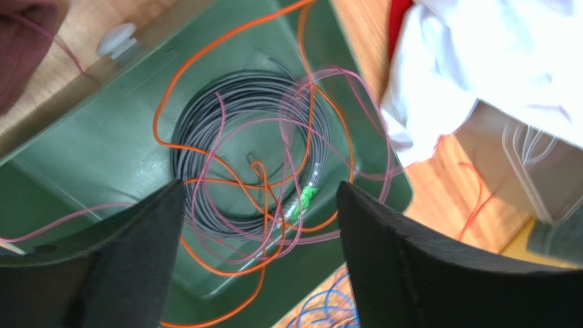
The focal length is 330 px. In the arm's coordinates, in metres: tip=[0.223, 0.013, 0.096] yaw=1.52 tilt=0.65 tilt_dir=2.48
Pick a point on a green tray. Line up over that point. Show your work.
Green tray: at (92, 162)
Where the gripper would land: (210, 133)
Error right in the image ~ -0.074 m
Error up in the image ~ -0.011 m
Image right, in the arm's axes = (cos(yaw), sin(yaw)) = (cos(1.52), sin(1.52)) = (0.051, 0.999)
Image up, in the arm's axes = (-sin(yaw), cos(yaw)) = (-0.999, 0.051)
Move = error right * image right + error up * image up = -0.074 * (0.051, 0.999) + (-0.011) * (-0.999, 0.051) = (0.007, -0.074) m
Goal = tip + move = (0.223, 0.013) + (0.007, -0.074) = (0.230, -0.061) m
Length of the move = sqrt(0.007**2 + (-0.074)**2) = 0.074 m
Lined up before moving (within 0.02 m)? 0.074 >= 0.02, so no
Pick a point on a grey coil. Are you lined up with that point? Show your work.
Grey coil: at (251, 90)
Where the gripper would land: (210, 133)
Error right in the image ~ 0.030 m
Error up in the image ~ 0.027 m
Image right, in the arm's axes = (cos(yaw), sin(yaw)) = (cos(1.52), sin(1.52)) = (0.051, 0.999)
Image up, in the arm's axes = (-sin(yaw), cos(yaw)) = (-0.999, 0.051)
Move = error right * image right + error up * image up = 0.030 * (0.051, 0.999) + 0.027 * (-0.999, 0.051) = (-0.025, 0.031) m
Goal = tip + move = (0.223, 0.013) + (-0.025, 0.031) = (0.198, 0.044) m
Length of the move = sqrt((-0.025)**2 + 0.031**2) = 0.040 m
Lined up (within 0.02 m)? 0.040 >= 0.02, so no
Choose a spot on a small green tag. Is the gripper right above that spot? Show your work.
Small green tag: at (309, 191)
Where the gripper would land: (210, 133)
Error right in the image ~ 0.078 m
Error up in the image ~ -0.057 m
Image right, in the arm's axes = (cos(yaw), sin(yaw)) = (cos(1.52), sin(1.52)) = (0.051, 0.999)
Image up, in the arm's axes = (-sin(yaw), cos(yaw)) = (-0.999, 0.051)
Move = error right * image right + error up * image up = 0.078 * (0.051, 0.999) + (-0.057) * (-0.999, 0.051) = (0.061, 0.075) m
Goal = tip + move = (0.223, 0.013) + (0.061, 0.075) = (0.284, 0.088) m
Length of the move = sqrt(0.061**2 + 0.075**2) = 0.097 m
Lined up (within 0.02 m)? 0.097 >= 0.02, so no
